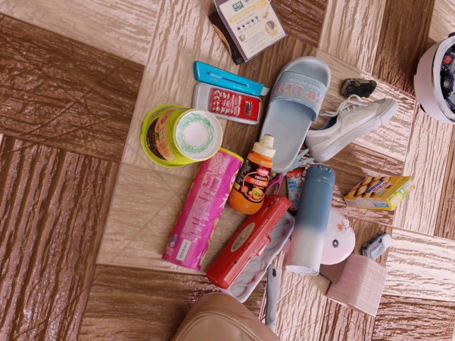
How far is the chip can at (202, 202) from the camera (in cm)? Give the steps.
Edges: (225, 149), (179, 265)
True span parallel to the image plane: about 21.9 cm
Span in pixels = sqrt((225 - 179)^2 + (265 - 149)^2) = 125 px
Focal length: about 430 px
Distance from the camera = focal length * true span / span in pixels = 430 * 21.9 / 125 = 75.3 cm
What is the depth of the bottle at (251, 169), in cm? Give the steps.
Edges: (267, 133), (240, 212)
True span parallel to the image plane: about 15.3 cm
Span in pixels = sqrt((267 - 240)^2 + (212 - 133)^2) = 83 px
Distance from the camera = focal length * true span / span in pixels = 430 * 15.3 / 83 = 79.3 cm
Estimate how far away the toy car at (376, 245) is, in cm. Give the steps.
Edges: (364, 255), (390, 235)
True span parallel to the image plane: about 7.9 cm
Span in pixels = sqrt((390 - 364)^2 + (255 - 235)^2) = 33 px
Distance from the camera = focal length * true span / span in pixels = 430 * 7.9 / 33 = 102.9 cm
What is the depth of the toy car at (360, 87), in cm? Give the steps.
Edges: (340, 87), (376, 87)
True span parallel to the image plane: about 7.9 cm
Span in pixels = 376 - 340 = 36 px
Distance from the camera = focal length * true span / span in pixels = 430 * 7.9 / 36 = 94.4 cm
